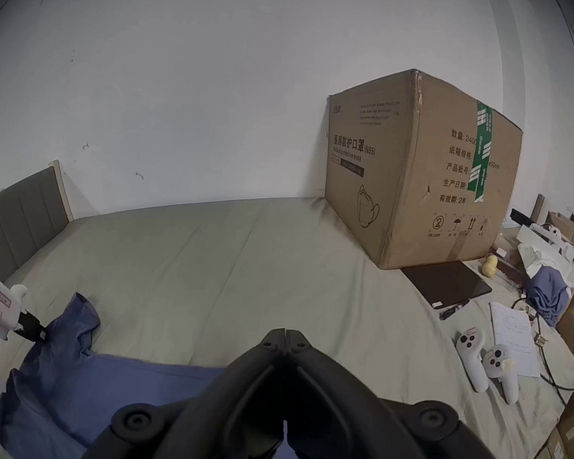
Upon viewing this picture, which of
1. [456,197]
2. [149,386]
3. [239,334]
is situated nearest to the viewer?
[149,386]

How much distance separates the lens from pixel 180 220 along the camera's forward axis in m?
0.771

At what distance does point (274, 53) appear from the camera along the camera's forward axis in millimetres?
715

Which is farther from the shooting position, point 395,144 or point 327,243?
point 327,243

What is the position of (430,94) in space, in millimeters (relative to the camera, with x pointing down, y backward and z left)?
(-288, -328, -300)

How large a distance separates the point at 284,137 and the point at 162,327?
2.802 feet

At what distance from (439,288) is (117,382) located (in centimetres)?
70.7

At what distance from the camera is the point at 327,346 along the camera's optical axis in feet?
1.045

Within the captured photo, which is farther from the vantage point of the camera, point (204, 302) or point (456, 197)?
point (456, 197)

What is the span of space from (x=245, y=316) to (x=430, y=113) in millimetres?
565

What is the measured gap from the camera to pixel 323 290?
449 millimetres

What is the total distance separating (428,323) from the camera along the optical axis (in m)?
0.349

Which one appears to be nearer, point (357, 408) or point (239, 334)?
point (357, 408)

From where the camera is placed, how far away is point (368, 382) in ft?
0.836

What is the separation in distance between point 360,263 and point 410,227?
162 millimetres

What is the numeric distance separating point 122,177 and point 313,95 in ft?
3.252

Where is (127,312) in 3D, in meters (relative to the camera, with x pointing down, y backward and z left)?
(0.172, -0.351, 0.342)

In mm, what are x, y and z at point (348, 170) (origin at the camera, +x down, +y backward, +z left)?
(-212, -733, -219)

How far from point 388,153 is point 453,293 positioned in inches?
15.24

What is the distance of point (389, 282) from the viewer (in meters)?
0.473

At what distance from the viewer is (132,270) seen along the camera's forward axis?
1.568 feet

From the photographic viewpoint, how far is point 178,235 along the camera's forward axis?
0.654m

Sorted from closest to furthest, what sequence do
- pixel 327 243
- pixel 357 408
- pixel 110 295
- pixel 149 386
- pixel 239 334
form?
pixel 357 408, pixel 149 386, pixel 239 334, pixel 110 295, pixel 327 243
